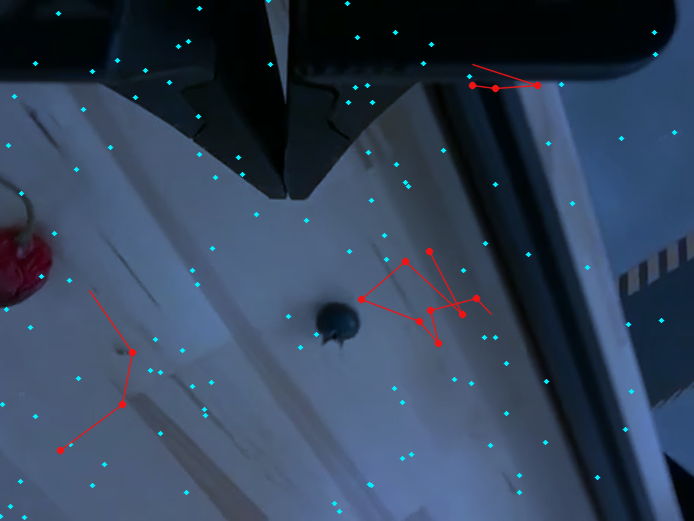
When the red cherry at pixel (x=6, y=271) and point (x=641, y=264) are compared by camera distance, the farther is point (x=641, y=264).
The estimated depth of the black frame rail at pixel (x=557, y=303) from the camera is 17.2 cm.
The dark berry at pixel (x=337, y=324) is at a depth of 16.0 cm.
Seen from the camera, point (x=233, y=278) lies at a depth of 15.6 cm.
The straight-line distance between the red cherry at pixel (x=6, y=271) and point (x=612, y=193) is 138.5 cm.
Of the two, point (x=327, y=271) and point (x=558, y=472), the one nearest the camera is point (x=327, y=271).
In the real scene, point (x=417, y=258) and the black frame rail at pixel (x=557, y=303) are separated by 5.3 cm, point to point.
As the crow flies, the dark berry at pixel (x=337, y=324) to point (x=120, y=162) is 8.6 cm.
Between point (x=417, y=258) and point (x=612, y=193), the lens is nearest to point (x=417, y=258).
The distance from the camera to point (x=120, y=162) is 13.6 cm.
